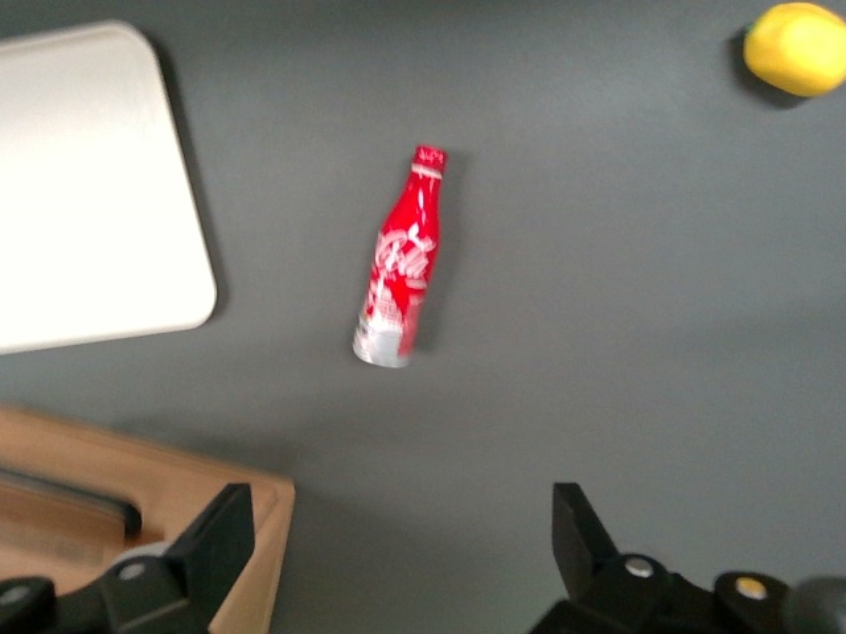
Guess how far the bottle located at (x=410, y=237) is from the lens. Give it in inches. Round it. 16 in
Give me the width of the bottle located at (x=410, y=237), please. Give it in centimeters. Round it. 5 cm
